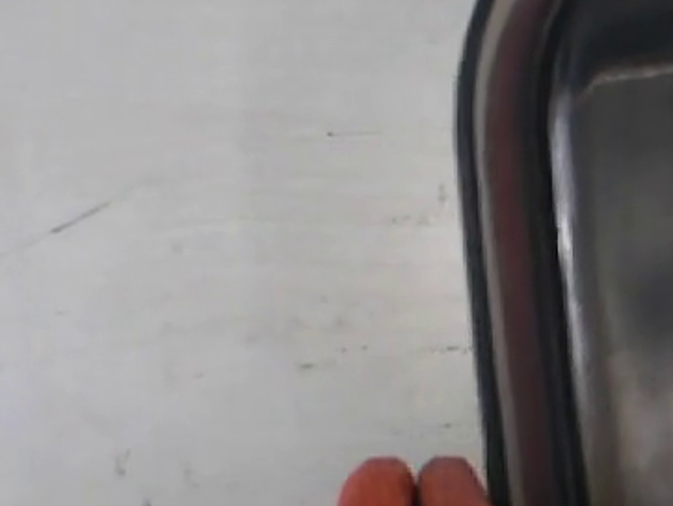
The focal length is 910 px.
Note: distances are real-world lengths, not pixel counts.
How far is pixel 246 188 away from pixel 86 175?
0.030m

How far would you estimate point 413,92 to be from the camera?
0.599 ft

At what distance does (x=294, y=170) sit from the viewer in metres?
0.182

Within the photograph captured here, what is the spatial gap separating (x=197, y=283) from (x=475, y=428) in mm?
62

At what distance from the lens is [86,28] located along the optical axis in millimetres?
182

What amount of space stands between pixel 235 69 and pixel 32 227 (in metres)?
0.049

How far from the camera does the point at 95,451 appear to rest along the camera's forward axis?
17.9 centimetres

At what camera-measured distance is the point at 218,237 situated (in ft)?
0.594

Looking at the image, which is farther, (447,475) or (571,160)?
(571,160)

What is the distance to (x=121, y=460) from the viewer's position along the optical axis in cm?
17.9

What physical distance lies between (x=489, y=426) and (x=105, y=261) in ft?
0.267

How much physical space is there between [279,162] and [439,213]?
0.033 meters

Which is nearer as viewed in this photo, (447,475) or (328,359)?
(447,475)

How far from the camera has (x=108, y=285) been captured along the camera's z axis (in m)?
0.180

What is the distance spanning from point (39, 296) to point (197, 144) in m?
0.042

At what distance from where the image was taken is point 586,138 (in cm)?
17.7

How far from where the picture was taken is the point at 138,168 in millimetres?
181

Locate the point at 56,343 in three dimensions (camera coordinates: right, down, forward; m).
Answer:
(-0.053, 0.017, 0.180)

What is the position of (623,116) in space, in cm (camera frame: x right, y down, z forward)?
(5.6, -2.7, 17.7)

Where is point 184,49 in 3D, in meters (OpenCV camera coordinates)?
(-0.029, -0.039, 0.182)

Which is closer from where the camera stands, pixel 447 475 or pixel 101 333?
pixel 447 475
